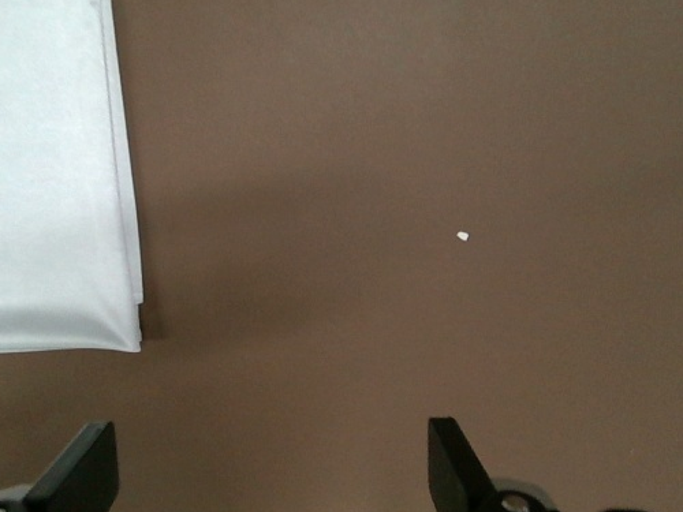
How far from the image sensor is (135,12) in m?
0.408

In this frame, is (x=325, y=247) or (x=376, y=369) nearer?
(x=325, y=247)

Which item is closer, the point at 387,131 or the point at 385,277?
the point at 387,131

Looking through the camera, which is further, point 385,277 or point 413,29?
point 385,277

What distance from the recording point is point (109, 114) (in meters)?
0.419

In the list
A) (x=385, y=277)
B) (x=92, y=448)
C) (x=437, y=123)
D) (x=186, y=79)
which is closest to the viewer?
(x=92, y=448)

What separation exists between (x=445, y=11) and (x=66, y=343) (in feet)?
1.424

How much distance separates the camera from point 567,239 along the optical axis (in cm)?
49.0

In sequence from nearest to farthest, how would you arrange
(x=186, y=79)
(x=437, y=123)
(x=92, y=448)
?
(x=92, y=448), (x=186, y=79), (x=437, y=123)

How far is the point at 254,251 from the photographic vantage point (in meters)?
0.466

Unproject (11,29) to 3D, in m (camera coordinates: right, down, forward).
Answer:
(-0.264, -0.181, 0.397)

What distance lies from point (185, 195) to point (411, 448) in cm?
32.4

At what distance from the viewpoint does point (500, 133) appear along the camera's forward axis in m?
0.460

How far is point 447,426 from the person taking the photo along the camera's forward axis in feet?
0.472

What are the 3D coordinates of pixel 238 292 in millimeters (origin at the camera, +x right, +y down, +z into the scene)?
(-93, 33, 473)

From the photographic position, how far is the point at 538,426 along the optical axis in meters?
0.534

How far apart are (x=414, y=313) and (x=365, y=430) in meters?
0.126

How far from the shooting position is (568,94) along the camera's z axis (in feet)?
1.501

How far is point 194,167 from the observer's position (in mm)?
443

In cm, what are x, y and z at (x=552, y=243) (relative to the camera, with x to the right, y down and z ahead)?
(19.0, -1.1, 48.9)

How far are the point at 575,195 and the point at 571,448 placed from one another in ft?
0.830

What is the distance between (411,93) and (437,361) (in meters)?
0.246

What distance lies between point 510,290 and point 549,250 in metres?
0.050
